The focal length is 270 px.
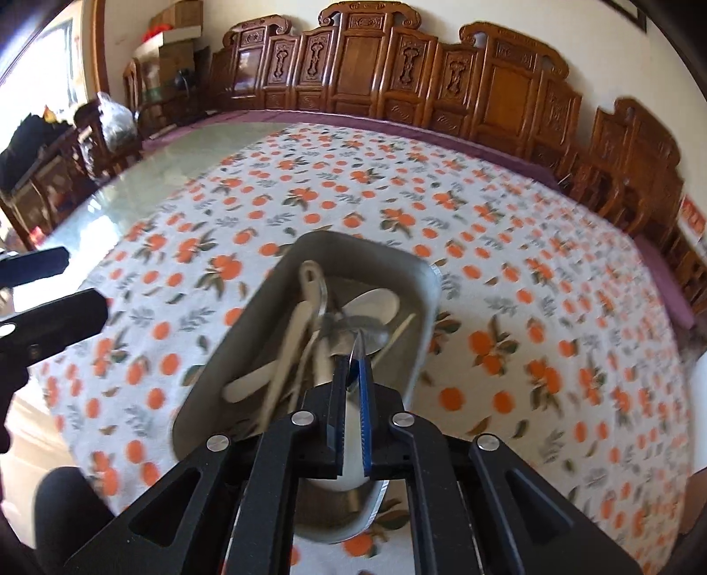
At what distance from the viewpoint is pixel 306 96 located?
112.3cm

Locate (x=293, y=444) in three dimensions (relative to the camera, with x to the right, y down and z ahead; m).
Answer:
(-0.016, 0.040, 0.065)

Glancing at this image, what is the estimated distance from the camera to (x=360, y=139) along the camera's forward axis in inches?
21.30

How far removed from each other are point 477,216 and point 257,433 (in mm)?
386

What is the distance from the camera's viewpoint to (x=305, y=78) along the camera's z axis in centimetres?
106.4

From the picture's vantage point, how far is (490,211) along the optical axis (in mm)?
378

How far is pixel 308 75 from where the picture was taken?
3.451ft

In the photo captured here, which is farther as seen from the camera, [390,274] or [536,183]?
[536,183]

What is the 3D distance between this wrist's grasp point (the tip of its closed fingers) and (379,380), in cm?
8.1

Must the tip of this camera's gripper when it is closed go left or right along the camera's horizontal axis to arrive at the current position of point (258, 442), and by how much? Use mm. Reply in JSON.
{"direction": "left", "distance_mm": 29}

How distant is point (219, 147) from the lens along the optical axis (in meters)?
0.52

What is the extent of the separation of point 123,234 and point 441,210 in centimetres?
49.7

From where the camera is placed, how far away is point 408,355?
0.708 ft

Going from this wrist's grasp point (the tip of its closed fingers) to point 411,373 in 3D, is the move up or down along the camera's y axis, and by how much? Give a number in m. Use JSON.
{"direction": "down", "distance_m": 0.022}

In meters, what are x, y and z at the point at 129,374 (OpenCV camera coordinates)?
(-0.207, 0.071, 0.183)

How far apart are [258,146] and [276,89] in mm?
1060

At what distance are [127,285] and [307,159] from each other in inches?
14.49

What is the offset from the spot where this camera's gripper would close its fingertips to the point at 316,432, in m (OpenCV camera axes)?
(-0.012, 0.004, -0.054)

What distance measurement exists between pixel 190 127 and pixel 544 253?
5.227 ft

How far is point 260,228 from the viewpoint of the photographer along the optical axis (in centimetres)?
31.6

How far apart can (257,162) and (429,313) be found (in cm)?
43.0

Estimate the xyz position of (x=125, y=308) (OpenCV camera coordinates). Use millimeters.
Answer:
(-254, 11, 228)

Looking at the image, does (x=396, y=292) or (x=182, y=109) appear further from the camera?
(x=182, y=109)

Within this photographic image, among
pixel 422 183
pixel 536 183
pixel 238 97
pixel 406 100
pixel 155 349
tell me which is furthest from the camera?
pixel 238 97

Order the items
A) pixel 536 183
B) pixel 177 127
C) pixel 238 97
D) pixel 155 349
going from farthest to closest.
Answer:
pixel 238 97
pixel 177 127
pixel 536 183
pixel 155 349

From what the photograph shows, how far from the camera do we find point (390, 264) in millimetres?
229

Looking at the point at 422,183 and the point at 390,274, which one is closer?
the point at 390,274
